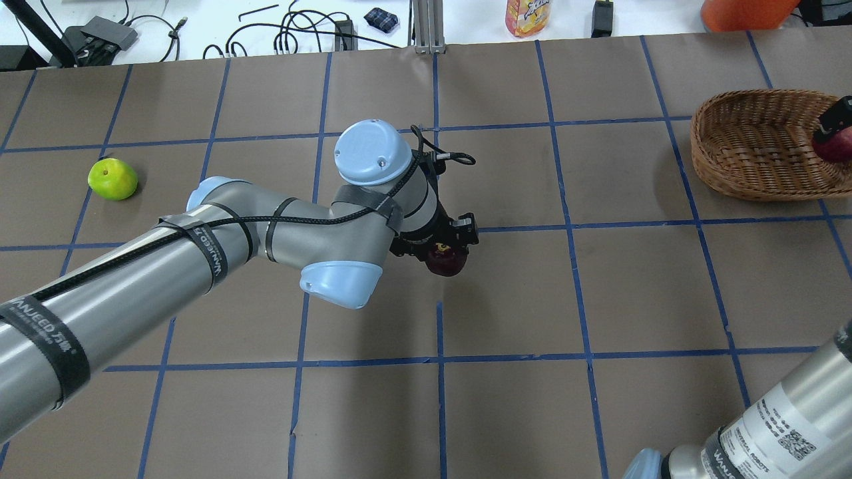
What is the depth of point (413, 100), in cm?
102.5
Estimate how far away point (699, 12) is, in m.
1.17
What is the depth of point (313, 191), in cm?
94.1
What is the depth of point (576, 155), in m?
0.94
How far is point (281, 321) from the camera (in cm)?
83.1
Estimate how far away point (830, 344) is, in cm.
39.3
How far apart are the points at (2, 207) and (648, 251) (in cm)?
129.1
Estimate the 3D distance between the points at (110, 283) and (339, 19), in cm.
106.5
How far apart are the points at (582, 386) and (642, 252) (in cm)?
27.1
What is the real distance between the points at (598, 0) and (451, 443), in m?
1.11
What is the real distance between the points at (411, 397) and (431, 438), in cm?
7.0
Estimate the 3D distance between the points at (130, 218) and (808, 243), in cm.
128.8
